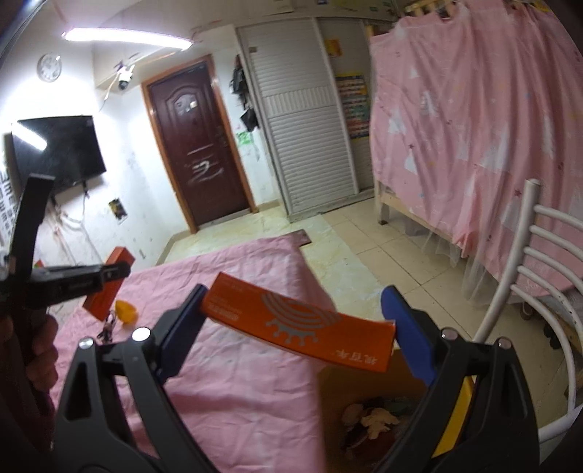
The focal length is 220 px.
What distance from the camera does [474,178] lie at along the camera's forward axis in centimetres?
76.4

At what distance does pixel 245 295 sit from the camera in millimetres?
99

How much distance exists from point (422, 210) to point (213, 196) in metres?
2.277

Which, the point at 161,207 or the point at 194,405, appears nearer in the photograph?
the point at 194,405

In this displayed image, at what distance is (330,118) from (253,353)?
2074 mm

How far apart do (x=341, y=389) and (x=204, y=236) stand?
8.035 feet

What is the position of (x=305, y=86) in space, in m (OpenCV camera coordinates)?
(0.088, -1.280, 1.715)

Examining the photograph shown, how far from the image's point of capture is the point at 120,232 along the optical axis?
1503 millimetres

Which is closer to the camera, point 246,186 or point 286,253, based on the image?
point 286,253

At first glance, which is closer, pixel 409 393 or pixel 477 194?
pixel 409 393

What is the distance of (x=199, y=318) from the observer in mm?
91

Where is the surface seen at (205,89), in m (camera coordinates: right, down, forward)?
(-1.053, -1.645, 2.114)

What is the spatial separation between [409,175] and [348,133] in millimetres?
1012

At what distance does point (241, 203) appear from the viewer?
2713 millimetres

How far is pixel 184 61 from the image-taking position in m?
1.771

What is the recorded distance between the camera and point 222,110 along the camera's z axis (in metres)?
2.145

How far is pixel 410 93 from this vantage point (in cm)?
102.2
